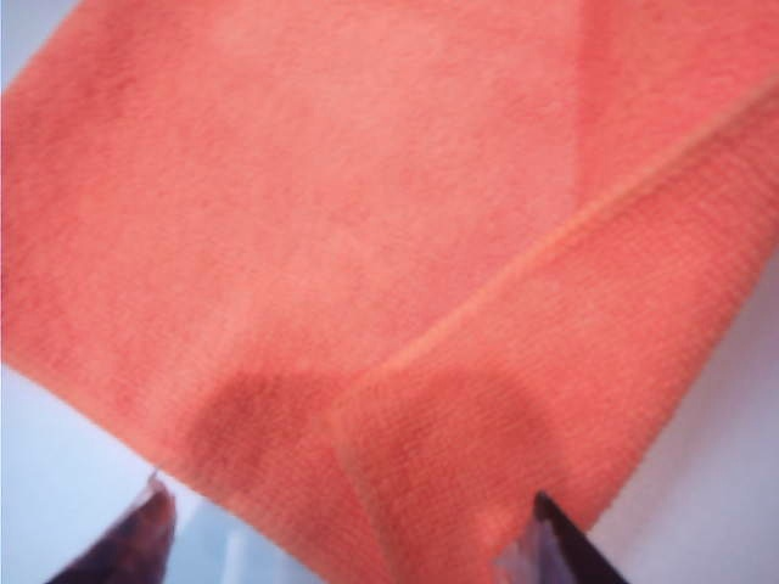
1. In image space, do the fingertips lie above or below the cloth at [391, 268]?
below
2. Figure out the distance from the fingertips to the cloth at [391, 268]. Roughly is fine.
around 3 inches
